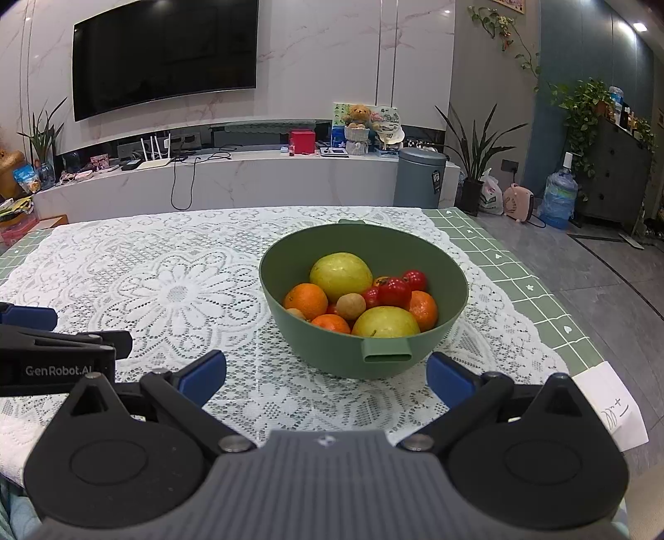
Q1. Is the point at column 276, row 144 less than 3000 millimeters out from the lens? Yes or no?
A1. yes

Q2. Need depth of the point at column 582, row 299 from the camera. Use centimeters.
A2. roughly 110.2 centimeters

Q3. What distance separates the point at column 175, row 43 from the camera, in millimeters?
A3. roughly 1199 millimeters

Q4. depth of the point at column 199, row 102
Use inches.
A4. roughly 59.2 inches

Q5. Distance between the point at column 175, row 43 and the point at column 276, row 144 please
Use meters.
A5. roughly 0.914 meters

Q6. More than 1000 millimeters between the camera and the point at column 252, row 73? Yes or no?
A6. yes

